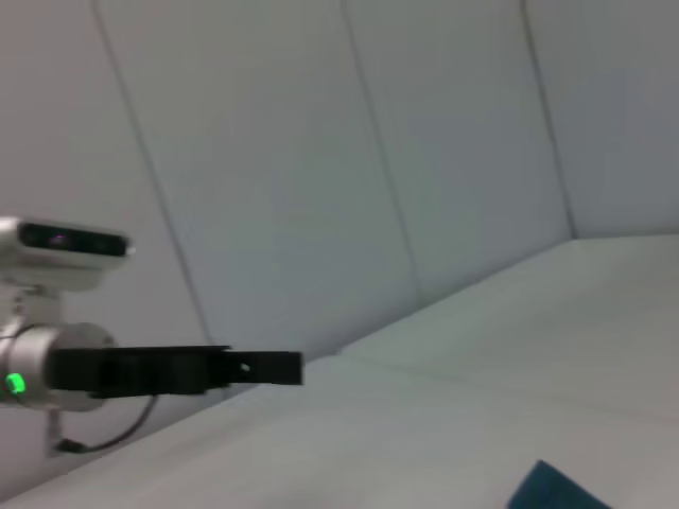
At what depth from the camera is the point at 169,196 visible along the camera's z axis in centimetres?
87.4

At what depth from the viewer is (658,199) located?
3.598 feet

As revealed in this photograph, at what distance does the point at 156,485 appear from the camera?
0.685 m

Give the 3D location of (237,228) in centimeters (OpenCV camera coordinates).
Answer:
(-15.7, -4.2, 92.9)

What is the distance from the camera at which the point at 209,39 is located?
2.988ft

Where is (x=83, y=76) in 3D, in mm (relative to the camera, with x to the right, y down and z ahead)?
(-337, -233, 835)

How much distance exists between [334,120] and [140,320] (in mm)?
422

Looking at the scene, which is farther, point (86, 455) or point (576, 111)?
point (576, 111)

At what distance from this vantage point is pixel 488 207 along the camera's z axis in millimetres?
1174

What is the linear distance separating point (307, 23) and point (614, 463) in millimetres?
753

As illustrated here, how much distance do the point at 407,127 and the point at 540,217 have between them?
1.107ft

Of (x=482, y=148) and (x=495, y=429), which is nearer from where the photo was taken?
(x=495, y=429)

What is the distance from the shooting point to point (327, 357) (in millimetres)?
960

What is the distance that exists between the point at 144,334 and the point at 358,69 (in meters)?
0.523

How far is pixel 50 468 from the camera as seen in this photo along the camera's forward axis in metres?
0.797

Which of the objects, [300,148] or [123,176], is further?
[300,148]

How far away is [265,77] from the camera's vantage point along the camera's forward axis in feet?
3.125

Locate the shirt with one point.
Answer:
(558,491)
